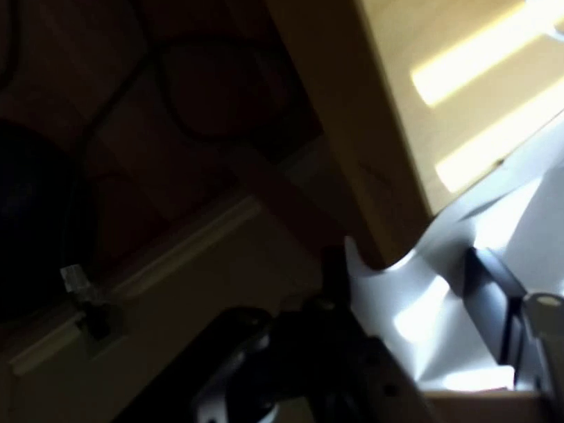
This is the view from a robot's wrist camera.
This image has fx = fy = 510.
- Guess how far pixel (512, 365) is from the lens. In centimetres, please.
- 13.0 centimetres
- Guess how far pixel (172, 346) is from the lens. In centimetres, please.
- 86.8 centimetres
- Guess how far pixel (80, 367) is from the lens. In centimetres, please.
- 90.0 centimetres
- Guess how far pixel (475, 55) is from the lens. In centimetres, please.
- 13.2 centimetres
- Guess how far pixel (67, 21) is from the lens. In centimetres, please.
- 76.6 centimetres
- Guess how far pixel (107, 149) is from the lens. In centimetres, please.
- 87.6 centimetres
